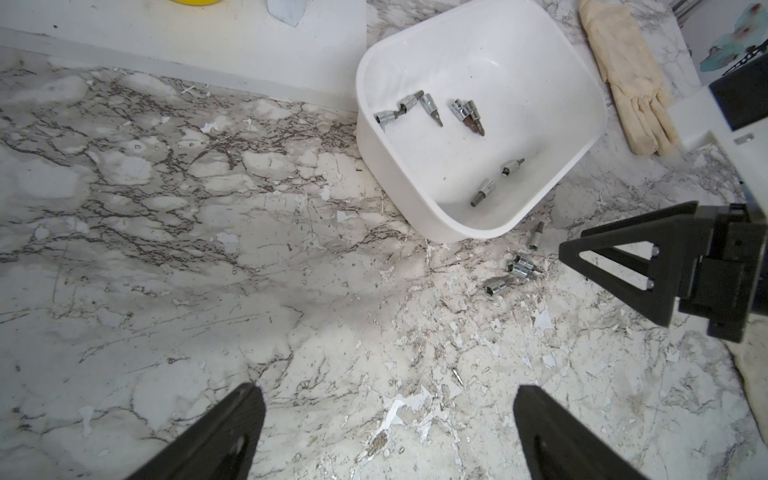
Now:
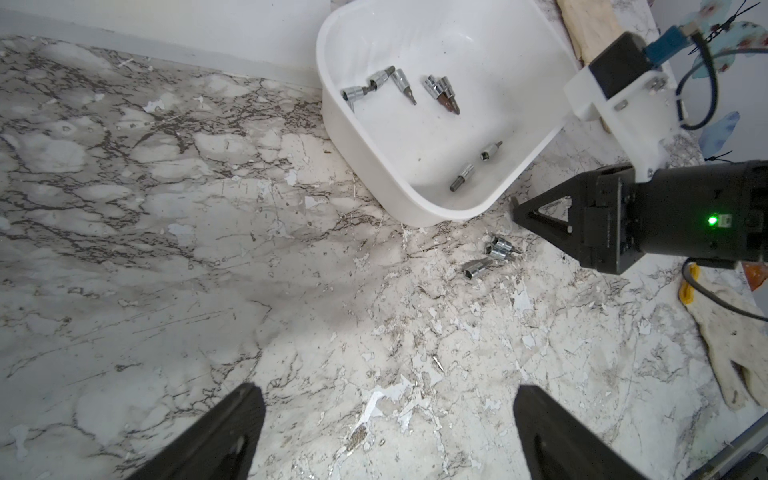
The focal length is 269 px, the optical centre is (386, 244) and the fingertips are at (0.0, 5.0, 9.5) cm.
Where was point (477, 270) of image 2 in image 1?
[499, 287]
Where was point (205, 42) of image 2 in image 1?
[256, 71]
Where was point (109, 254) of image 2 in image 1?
[167, 257]
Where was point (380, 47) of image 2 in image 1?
[411, 73]
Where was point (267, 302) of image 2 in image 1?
[299, 308]
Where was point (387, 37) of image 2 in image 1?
[418, 64]
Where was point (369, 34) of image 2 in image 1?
[403, 62]
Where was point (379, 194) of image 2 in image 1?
[406, 210]
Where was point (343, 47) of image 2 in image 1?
[379, 74]
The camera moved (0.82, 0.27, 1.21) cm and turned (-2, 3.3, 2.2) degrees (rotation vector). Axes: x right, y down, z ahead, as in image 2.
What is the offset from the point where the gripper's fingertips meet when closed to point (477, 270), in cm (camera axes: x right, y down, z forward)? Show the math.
Match in image 1: (499, 287)
Lens distortion: small
Corrected for the turn = (499, 287) rotated by (2, -3.3, -2.2) degrees = (482, 273)
Disparity in x = 482 − 477 = 5 px, too small to triangulate
Depth by eye ≈ 24.6 cm
Right of the camera ≈ 8.3 cm
Down from the camera ≈ 2.2 cm
From the fingertips = (right, down, depth) − fingertips = (8.3, 2.2, 24.6) − (0.0, 5.0, 9.5) = (8.3, -2.8, 15.1) cm
Between the fingers? no
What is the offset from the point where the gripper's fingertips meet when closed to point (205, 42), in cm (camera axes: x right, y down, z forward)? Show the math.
Match in image 1: (256, 71)
Lens distortion: small
Corrected for the turn = (256, 71) rotated by (2, -3.3, -2.2) degrees = (226, 57)
Disparity in x = 226 − 205 = 21 px
Pixels from centre = 226 − 386 = -160 px
Depth = (focal length × move right − pixels from centre × move ahead) ÷ disparity = (269 × 0.82 − (-160) × 1.21) ÷ 21 = (220.58 − (-193.6)) ÷ 21 = 414.18 ÷ 21 = 19.7 cm
Right of the camera ≈ -13.3 cm
Down from the camera ≈ -13.9 cm
From the fingertips = (right, down, depth) − fingertips = (-13.3, -13.9, 19.7) − (0.0, 5.0, 9.5) = (-13.3, -18.9, 10.2) cm
Between the fingers? no
